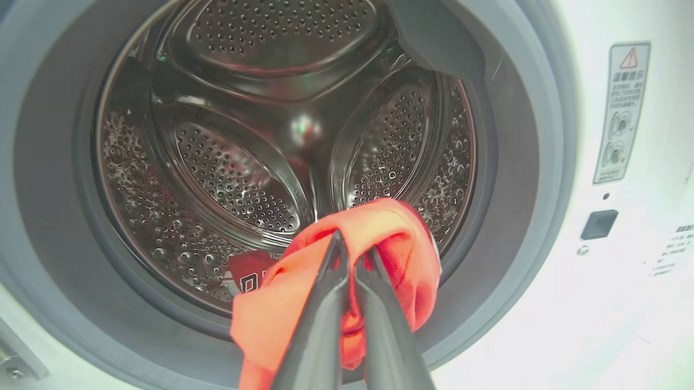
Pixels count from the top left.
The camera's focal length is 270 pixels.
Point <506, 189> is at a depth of 0.175 metres.
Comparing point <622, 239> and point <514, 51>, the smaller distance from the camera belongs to point <514, 51>.
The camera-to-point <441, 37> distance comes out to 0.146 metres.
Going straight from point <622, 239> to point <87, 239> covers 0.367 metres.
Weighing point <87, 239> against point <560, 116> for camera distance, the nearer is point <560, 116>.
